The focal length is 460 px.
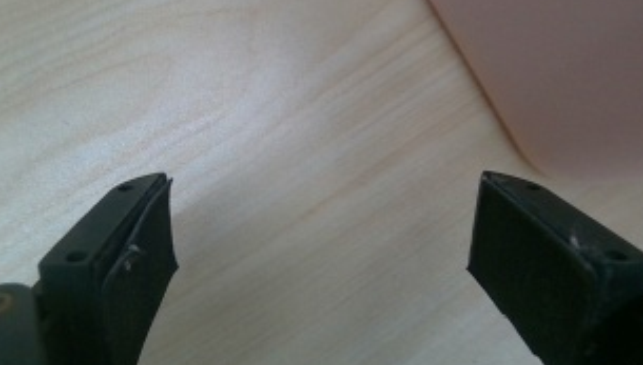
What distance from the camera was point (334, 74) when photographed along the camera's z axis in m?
0.14

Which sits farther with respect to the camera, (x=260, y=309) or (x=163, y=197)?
(x=260, y=309)

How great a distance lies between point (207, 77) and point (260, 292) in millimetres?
64

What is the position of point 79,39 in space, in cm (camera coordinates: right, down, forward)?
(-6.8, -4.1, 12.2)

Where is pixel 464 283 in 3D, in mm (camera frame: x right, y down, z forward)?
(45, 32, 150)

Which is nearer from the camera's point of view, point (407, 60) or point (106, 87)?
point (106, 87)

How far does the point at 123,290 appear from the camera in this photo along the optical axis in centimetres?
7.1

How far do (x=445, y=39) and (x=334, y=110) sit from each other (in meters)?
0.05

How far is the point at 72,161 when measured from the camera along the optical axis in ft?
0.39

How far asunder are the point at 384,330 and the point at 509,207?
66 mm

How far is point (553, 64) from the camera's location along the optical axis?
126 mm

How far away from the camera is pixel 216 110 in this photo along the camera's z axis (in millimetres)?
132

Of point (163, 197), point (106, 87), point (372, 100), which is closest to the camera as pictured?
point (163, 197)

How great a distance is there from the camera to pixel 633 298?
7.1cm

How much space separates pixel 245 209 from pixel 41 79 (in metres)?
0.07

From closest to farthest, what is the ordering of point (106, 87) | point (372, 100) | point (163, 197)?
point (163, 197) < point (106, 87) < point (372, 100)

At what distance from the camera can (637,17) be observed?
0.10 m

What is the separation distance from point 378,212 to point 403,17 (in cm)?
6.5

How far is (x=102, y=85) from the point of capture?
123 millimetres

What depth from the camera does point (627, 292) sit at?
7.1cm

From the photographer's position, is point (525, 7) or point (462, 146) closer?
point (525, 7)

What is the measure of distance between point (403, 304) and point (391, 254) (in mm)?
16

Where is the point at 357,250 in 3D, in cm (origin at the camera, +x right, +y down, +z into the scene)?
(1.0, 2.0, 14.0)
